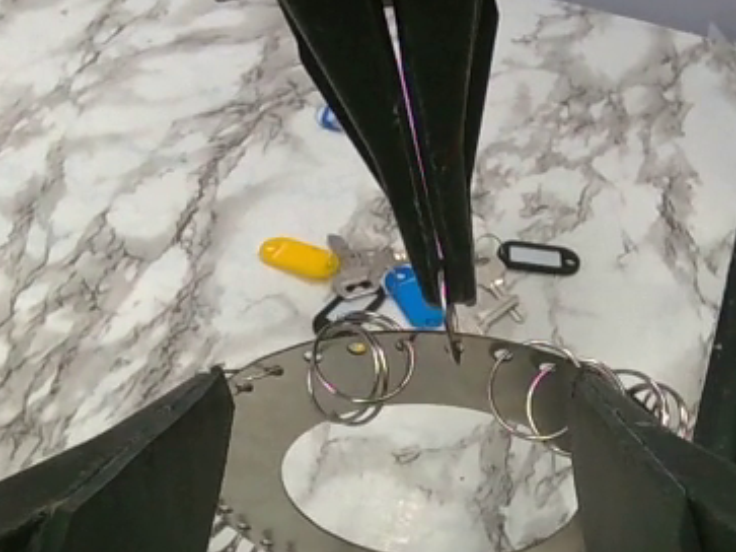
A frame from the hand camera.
farther from camera: the spot at pixel (672, 512) or the spot at pixel (645, 208)? Answer: the spot at pixel (645, 208)
farther from camera: the spot at pixel (219, 335) or the spot at pixel (189, 149)? Answer: the spot at pixel (189, 149)
farther from camera: the spot at pixel (623, 479) or the spot at pixel (211, 327)? Answer: the spot at pixel (211, 327)
